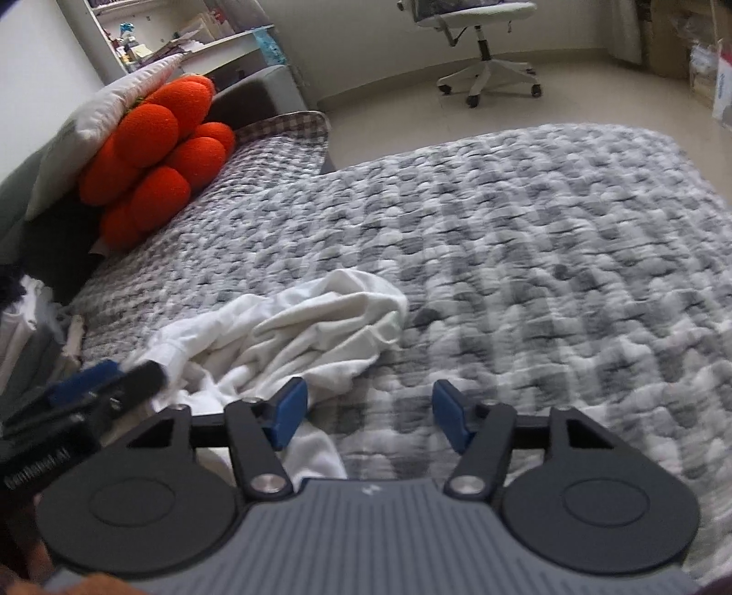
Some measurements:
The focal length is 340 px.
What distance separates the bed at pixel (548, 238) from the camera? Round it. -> about 0.20 metres
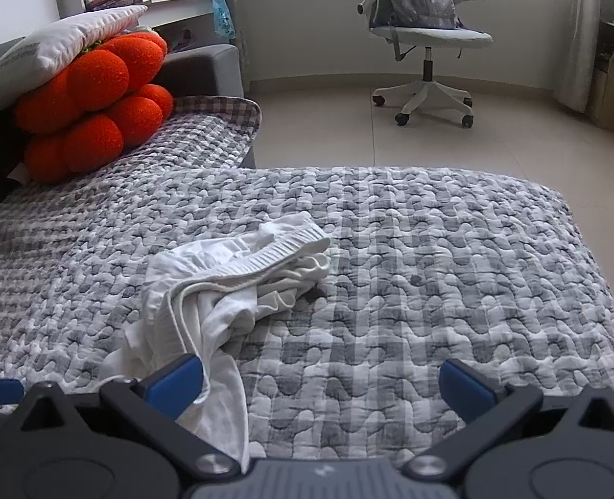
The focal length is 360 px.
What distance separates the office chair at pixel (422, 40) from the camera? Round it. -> about 1.39 metres
